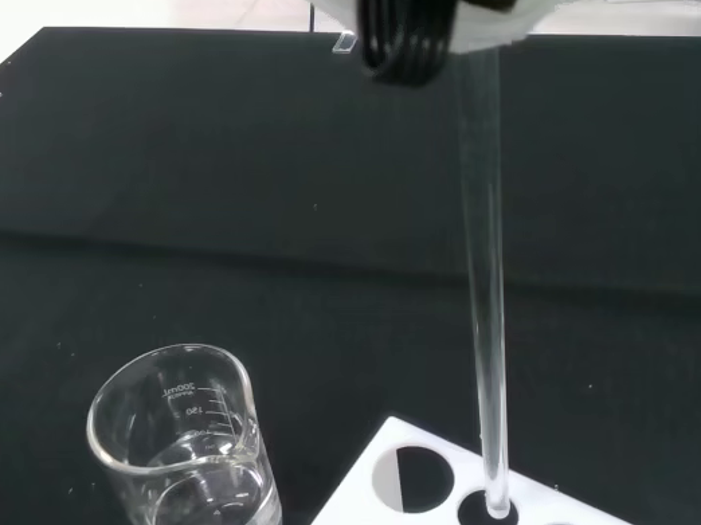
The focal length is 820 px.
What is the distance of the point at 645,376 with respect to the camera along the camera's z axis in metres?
0.448

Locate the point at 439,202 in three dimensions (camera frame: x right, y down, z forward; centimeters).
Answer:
(6.4, -4.3, 58.4)

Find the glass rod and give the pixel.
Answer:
[485,330]

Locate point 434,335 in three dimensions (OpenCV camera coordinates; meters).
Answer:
(0.050, 0.043, 0.488)

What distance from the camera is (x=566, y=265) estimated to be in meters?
0.520

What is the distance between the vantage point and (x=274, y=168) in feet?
2.096

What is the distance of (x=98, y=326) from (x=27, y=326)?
0.048 meters

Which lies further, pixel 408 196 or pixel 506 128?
pixel 506 128

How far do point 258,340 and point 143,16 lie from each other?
2.433 meters

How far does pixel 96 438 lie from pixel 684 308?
13.21 inches

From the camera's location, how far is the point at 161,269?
56.0cm

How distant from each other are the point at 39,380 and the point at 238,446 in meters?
0.214

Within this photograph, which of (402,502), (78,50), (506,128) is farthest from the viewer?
(78,50)

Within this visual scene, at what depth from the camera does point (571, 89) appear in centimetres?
67.9

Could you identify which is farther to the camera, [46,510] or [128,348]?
[128,348]

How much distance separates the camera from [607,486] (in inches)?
15.77

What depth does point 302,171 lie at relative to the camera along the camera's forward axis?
63.1 centimetres

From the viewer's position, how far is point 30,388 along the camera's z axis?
0.489 m
